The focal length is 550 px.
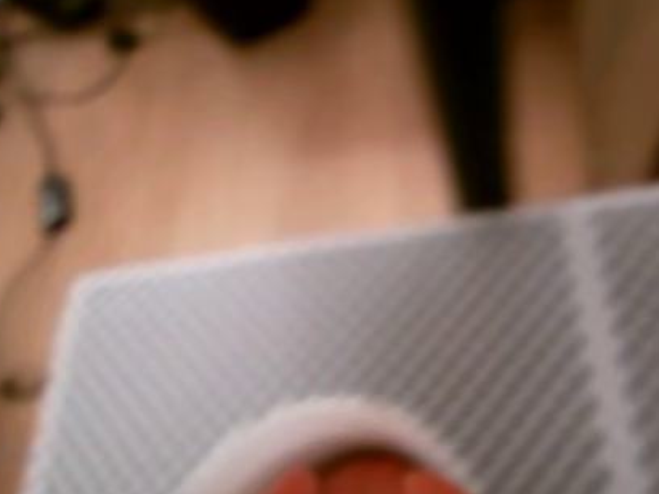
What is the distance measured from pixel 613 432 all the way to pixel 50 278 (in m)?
0.941

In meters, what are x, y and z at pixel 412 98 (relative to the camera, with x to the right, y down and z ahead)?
(0.132, -0.236, 0.866)

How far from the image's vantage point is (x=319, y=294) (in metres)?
0.274

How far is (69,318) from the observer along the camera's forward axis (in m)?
0.314

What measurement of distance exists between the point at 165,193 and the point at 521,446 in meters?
0.827

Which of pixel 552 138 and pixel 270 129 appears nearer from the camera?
pixel 552 138

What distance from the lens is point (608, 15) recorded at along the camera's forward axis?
0.570 meters

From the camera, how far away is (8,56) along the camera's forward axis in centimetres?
120.6

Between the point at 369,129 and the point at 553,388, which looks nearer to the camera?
the point at 553,388

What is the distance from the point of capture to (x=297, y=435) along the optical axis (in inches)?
6.23

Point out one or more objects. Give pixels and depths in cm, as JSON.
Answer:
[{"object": "wooden floor", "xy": [274, 151], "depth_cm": 91.3}]

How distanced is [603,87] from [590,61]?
0.085 meters

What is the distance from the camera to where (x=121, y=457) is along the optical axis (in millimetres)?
271

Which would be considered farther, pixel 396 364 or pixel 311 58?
pixel 311 58

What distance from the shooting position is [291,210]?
2.840 feet

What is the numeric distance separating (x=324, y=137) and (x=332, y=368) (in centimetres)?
67.6

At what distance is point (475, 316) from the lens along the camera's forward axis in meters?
0.246

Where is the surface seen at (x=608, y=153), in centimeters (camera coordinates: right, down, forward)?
(32.0, -10.8, 61.1)
